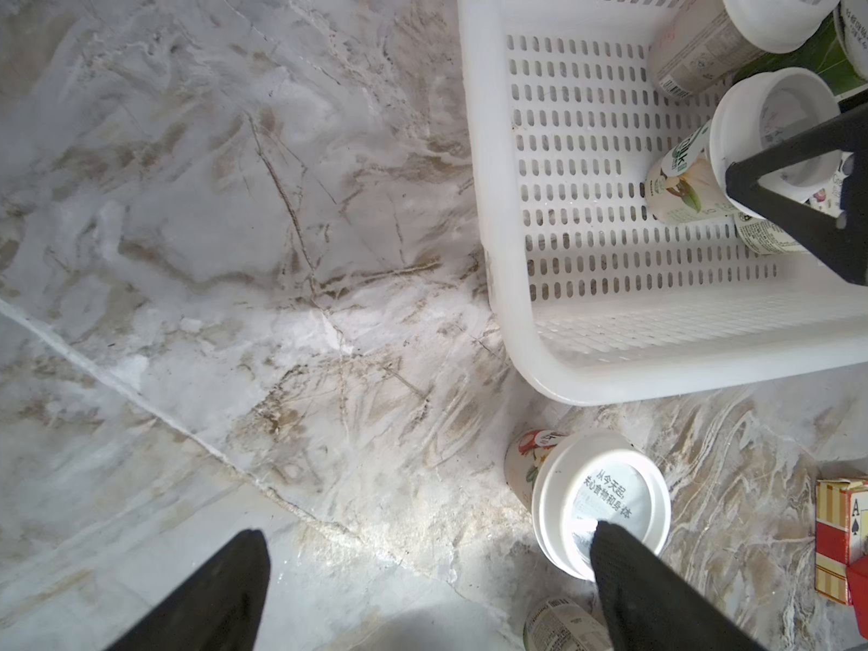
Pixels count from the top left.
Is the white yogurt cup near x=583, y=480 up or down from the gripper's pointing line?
Down
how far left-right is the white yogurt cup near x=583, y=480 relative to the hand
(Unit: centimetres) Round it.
Right 7 cm
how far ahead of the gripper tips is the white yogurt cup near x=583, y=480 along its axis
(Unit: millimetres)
65 mm
